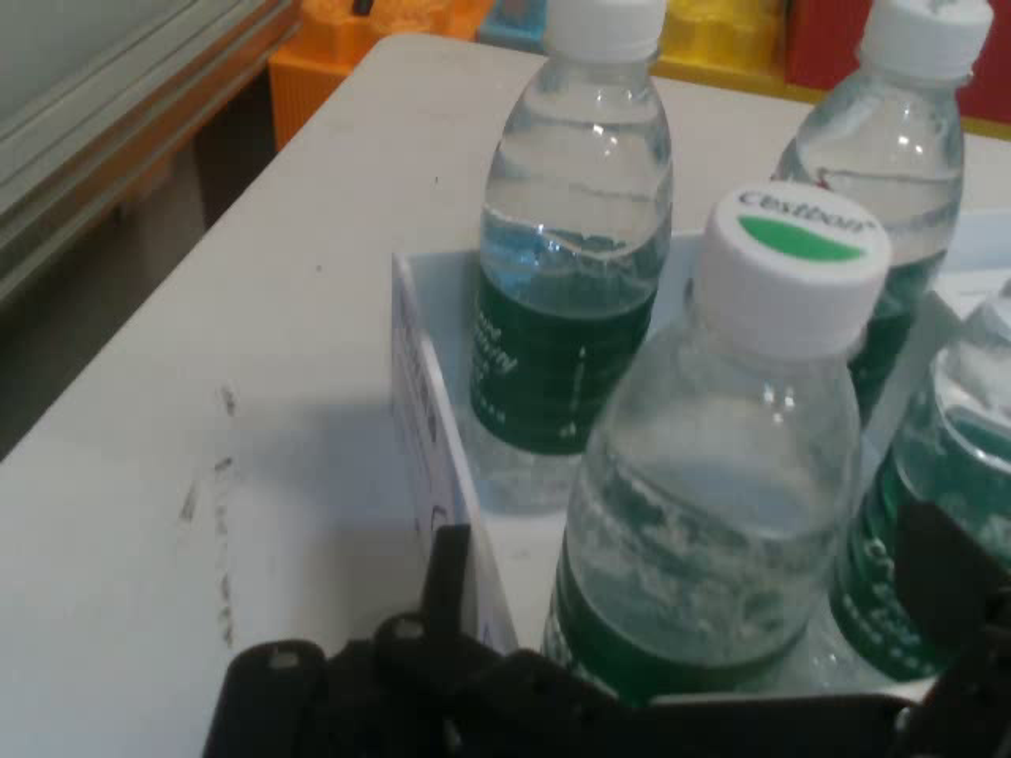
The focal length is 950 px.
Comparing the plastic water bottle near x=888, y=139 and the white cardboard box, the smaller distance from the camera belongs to the plastic water bottle.
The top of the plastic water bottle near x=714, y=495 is nineteen centimetres above the table.
